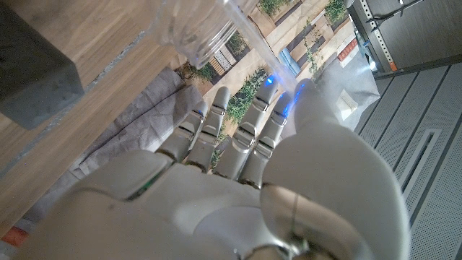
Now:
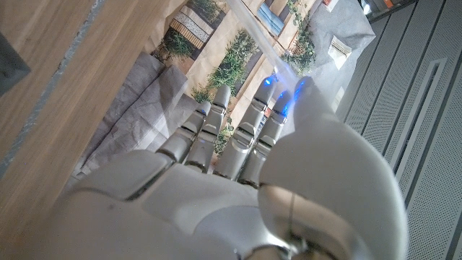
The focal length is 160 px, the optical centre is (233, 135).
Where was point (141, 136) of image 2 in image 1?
[147, 144]
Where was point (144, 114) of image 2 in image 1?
[154, 124]
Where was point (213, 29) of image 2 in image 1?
[236, 61]
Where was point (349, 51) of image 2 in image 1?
[355, 106]
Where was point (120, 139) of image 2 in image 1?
[126, 143]
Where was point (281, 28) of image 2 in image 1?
[298, 73]
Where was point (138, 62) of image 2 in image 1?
[161, 75]
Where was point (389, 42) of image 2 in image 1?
[390, 101]
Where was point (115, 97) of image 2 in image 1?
[131, 103]
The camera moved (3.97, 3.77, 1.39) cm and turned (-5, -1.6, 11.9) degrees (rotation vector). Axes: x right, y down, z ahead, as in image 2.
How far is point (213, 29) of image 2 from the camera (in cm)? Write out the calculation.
In image 1: (236, 61)
Lens distortion: small, but non-square pixels can throw off triangulation
Depth by eye ≈ 57.9 cm
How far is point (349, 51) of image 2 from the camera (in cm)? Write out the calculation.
In image 1: (355, 106)
Lens distortion: small, but non-square pixels can throw off triangulation
Depth by eye ≈ 77.2 cm
